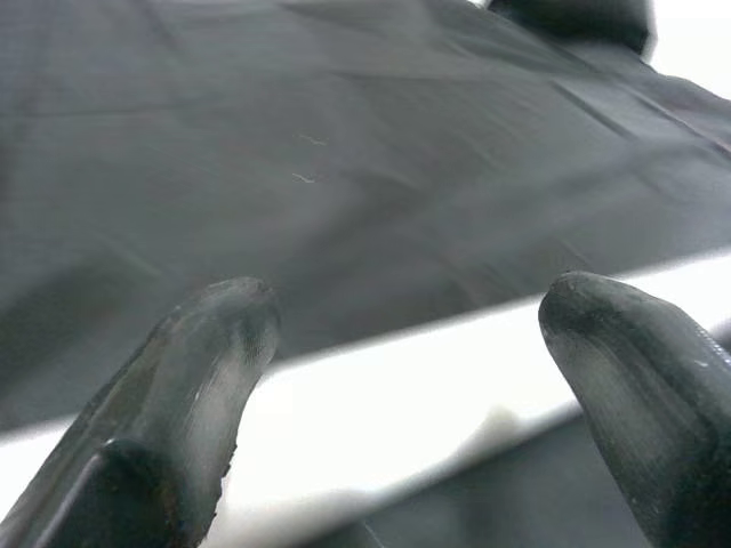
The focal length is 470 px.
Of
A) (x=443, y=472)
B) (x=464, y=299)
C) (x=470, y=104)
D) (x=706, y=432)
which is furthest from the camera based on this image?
(x=470, y=104)

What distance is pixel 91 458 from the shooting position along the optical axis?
5.6cm

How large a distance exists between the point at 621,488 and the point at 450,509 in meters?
0.050

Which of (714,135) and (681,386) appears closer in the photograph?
(681,386)

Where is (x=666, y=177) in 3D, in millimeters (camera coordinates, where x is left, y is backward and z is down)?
(-185, -290, -60)

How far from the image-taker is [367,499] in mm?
111

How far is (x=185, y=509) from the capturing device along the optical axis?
64mm

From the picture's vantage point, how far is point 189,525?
6.5cm

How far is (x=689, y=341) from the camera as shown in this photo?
6.6 cm

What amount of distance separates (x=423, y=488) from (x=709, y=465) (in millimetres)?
72

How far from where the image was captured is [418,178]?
0.749 feet

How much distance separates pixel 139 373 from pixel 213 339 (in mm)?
12

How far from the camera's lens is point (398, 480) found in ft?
0.378

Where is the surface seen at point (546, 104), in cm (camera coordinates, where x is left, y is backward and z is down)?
(-12.9, -34.1, -12.4)

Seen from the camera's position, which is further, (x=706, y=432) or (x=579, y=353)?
(x=579, y=353)

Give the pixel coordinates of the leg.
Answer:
[377,400]

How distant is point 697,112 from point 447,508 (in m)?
0.425

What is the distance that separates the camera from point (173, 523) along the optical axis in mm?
62
